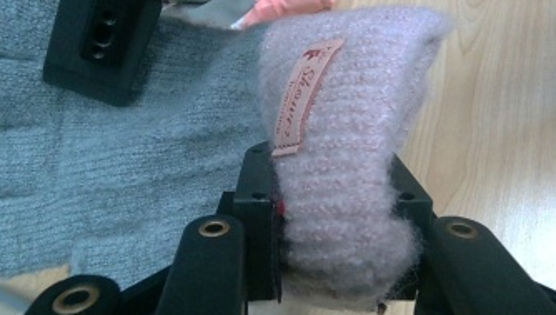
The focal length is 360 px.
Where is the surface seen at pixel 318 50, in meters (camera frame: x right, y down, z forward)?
(0.010, -0.027, 0.091)

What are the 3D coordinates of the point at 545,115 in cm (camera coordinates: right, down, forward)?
(17.0, -2.7, 22.6)

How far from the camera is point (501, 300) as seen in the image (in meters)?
0.05

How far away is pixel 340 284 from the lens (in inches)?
3.08

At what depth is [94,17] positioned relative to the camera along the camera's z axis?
0.328 feet

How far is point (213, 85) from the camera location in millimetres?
132

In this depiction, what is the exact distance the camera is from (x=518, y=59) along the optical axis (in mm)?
249

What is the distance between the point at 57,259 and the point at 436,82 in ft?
0.83

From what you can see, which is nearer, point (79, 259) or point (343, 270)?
point (343, 270)

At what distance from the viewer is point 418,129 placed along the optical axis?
0.25 metres

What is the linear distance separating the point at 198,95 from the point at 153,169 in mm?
31

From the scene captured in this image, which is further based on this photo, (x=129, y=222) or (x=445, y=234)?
(x=129, y=222)

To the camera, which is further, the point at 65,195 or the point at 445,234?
the point at 65,195

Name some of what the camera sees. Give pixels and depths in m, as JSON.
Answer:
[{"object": "knitted glove", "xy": [137, 135], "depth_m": 0.128}, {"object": "pink cuff", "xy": [347, 150], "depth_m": 0.078}]

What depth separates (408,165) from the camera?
241 mm

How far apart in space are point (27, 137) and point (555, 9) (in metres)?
0.34

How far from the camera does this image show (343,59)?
85 millimetres

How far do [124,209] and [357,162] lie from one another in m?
0.08
